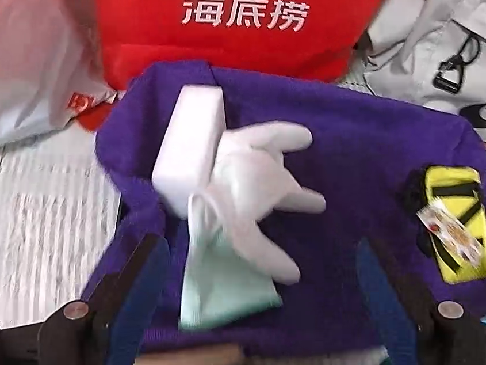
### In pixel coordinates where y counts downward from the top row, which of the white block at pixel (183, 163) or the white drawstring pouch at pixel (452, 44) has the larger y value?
The white block

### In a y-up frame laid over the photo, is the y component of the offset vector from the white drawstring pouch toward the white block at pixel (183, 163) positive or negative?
Negative

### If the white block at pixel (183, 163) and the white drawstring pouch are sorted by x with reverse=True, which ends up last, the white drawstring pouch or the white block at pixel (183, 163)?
The white block

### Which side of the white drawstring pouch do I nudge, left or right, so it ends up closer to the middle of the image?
Right

